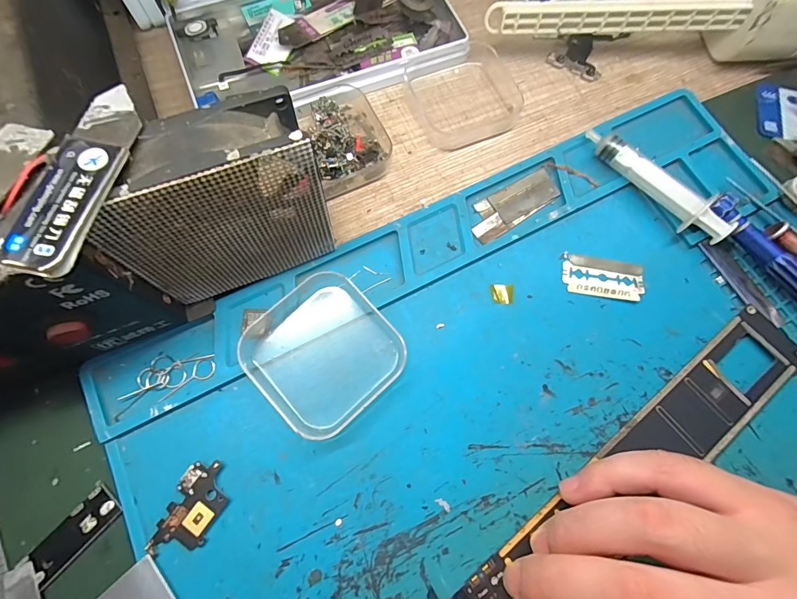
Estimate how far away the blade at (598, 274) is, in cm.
20.6
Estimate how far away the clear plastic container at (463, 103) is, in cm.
24.2
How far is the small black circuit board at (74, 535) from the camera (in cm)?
16.4
